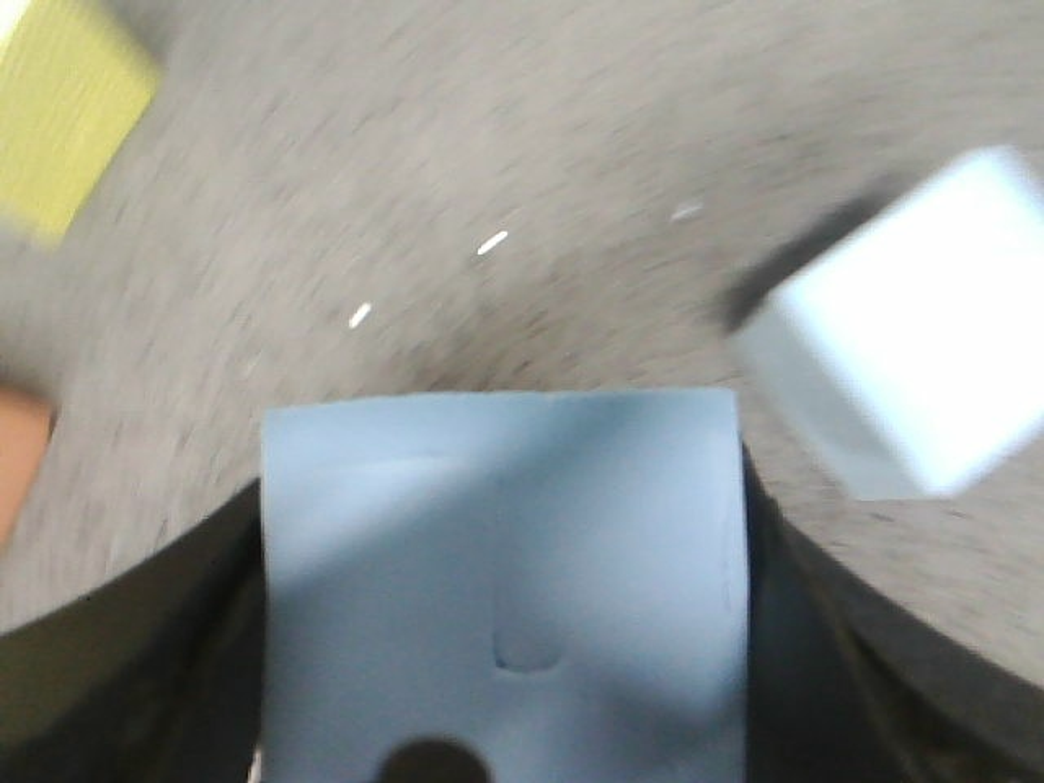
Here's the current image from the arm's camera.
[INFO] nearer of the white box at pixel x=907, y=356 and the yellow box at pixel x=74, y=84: The white box
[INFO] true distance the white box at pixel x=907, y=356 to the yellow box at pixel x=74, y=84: 0.24 m
